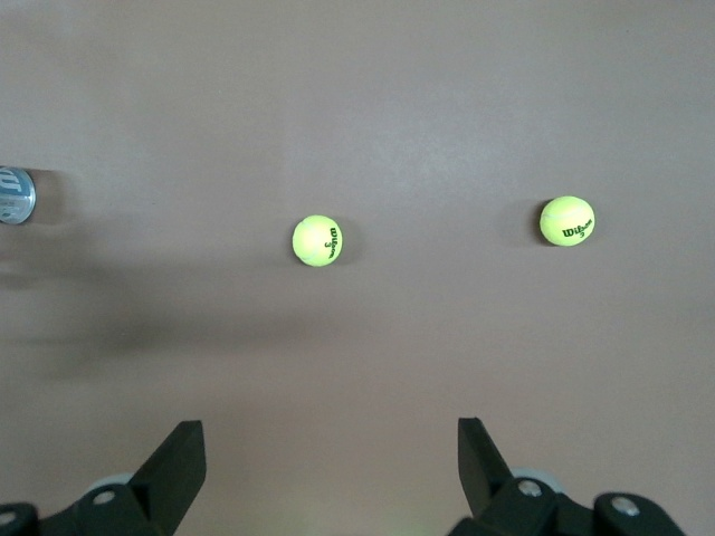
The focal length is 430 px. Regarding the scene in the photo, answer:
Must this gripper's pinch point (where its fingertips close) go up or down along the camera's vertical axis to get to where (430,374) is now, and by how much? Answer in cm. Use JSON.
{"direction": "down", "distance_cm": 9.9}

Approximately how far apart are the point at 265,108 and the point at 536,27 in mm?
384

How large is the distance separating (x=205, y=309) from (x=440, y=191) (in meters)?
0.382

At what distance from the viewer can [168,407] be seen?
0.656 m

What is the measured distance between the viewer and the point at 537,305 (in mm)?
640

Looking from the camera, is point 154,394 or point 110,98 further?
point 154,394

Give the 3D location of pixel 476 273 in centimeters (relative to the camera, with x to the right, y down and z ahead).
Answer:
(17.0, 0.5, 63.1)

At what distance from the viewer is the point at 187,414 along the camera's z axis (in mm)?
658

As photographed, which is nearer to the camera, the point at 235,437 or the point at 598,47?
the point at 598,47

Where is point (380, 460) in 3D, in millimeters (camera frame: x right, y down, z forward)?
(32, 299, 675)

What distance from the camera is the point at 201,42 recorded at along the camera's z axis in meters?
0.576

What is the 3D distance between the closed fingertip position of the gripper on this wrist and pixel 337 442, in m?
0.548

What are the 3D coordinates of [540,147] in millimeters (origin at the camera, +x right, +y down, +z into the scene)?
(253, -171, 604)

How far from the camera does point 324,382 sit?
0.654m

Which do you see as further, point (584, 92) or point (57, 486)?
point (57, 486)

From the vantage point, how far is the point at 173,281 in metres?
0.626

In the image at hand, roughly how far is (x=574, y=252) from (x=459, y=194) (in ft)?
0.627

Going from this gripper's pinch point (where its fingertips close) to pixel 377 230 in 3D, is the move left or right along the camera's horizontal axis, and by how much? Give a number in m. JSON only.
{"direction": "right", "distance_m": 0.035}

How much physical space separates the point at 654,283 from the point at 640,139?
21.1 cm

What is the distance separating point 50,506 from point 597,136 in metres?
0.997

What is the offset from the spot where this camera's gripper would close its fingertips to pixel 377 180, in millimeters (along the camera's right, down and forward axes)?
(35, -186, 445)

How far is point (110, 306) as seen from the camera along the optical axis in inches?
24.81

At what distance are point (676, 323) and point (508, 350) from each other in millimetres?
256

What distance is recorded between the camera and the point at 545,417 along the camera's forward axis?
66.7cm

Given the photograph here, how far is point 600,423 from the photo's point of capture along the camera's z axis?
0.670 metres
